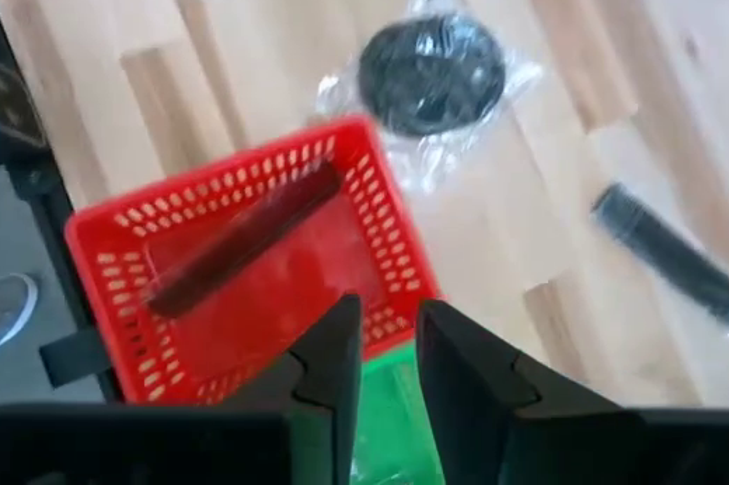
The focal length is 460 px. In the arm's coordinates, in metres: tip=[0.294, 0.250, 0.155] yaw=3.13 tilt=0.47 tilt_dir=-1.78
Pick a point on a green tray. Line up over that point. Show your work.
Green tray: at (394, 449)
Going straight down, the gripper lands at: (337, 293)
Offset right in the picture: about 0.034 m
Offset up in the picture: about -0.092 m
Picture right, in the arm's axes = (cos(yaw), sin(yaw)) = (cos(3.13), sin(3.13)) = (-1.000, 0.012)
Picture up, in the arm's axes = (-sin(yaw), cos(yaw)) = (-0.012, -1.000)
Move = offset right * picture right + offset up * picture up = 0.034 * (-1.000, 0.012) + (-0.092) * (-0.012, -1.000) = (-0.033, 0.092) m
Goal = tip + move = (0.294, 0.250) + (-0.033, 0.092) = (0.261, 0.342) m
Distance to move = sqrt((-0.033)^2 + 0.092^2) = 0.098 m
Lined up before moving (within 0.02 m)? 0.098 >= 0.02, so no
